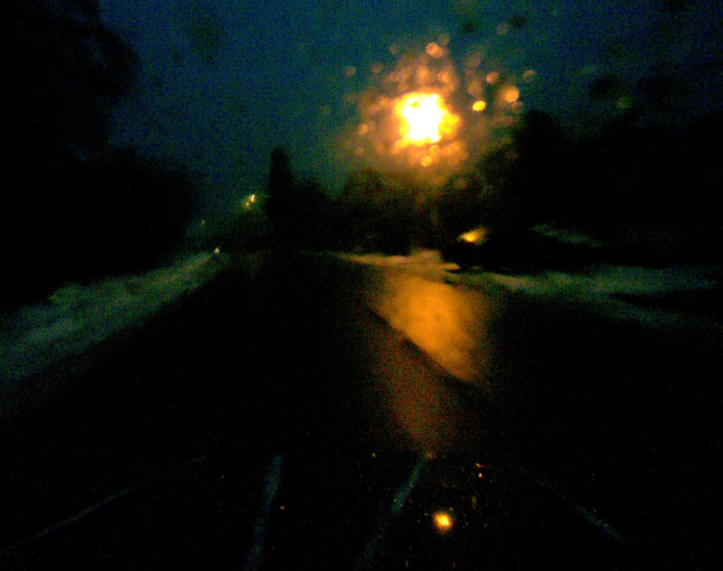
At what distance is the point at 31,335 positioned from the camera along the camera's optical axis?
20.7 ft

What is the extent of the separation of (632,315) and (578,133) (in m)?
8.38

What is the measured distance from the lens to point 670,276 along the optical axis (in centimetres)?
1485

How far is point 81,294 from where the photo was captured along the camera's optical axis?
9651 mm

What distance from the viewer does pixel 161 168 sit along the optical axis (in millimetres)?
19086

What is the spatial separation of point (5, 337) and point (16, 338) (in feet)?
0.63

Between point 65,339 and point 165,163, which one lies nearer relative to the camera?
point 65,339

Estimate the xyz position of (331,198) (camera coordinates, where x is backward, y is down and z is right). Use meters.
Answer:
(-62.24, -12.47, -4.18)

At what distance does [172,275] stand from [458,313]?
1134 centimetres

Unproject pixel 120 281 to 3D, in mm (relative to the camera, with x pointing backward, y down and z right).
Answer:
(-13091, -40, -7711)

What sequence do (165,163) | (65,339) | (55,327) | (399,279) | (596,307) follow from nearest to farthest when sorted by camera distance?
(65,339)
(55,327)
(596,307)
(399,279)
(165,163)

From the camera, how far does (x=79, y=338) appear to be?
252 inches

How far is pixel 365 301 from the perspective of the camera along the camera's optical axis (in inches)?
410

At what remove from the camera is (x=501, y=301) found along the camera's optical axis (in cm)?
1014

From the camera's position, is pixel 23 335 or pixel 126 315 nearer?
pixel 23 335

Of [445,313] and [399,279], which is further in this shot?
[399,279]

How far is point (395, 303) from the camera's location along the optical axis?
9996mm

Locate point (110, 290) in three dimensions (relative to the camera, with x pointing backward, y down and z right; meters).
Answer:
(-11.03, 0.20, -6.79)

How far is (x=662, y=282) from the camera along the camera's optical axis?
44.7ft

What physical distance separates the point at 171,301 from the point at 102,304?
1611 mm

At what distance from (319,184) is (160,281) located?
4641 cm

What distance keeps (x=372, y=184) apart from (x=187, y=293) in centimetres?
5045

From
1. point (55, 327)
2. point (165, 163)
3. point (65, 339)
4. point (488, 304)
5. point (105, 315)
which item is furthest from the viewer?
point (165, 163)
